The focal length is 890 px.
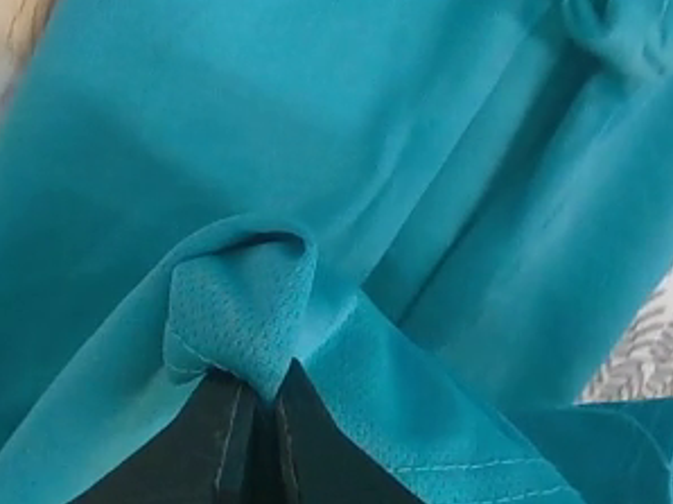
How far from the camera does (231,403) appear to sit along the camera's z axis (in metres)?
0.113

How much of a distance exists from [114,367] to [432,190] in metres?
0.109

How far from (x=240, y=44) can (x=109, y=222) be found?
1.92 inches

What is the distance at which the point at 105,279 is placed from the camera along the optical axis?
0.201m

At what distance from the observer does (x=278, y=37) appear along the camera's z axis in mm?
195

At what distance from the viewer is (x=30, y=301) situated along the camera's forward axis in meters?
0.196

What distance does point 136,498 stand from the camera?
83 millimetres

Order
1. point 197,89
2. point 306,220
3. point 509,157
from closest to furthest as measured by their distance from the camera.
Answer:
point 197,89 → point 306,220 → point 509,157

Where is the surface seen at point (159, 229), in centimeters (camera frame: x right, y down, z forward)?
(-4.1, -0.5, 20.1)

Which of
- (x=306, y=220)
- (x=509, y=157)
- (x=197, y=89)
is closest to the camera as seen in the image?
(x=197, y=89)

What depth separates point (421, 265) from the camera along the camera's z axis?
9.79 inches

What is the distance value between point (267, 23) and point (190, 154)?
0.033 meters

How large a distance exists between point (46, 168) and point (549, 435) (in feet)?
0.403

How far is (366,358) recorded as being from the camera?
0.549 feet

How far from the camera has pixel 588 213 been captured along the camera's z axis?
0.266 metres

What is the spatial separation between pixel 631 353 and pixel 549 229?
10.6cm

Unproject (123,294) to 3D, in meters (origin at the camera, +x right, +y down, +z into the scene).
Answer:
(-0.050, 0.010, 0.204)

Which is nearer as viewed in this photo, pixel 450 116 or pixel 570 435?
pixel 570 435

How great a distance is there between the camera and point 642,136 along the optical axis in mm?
260

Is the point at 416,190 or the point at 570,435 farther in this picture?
the point at 416,190

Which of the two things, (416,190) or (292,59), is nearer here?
(292,59)

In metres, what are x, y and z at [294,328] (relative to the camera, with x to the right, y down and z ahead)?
(-0.007, 0.012, 0.137)

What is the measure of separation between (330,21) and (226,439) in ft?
0.407
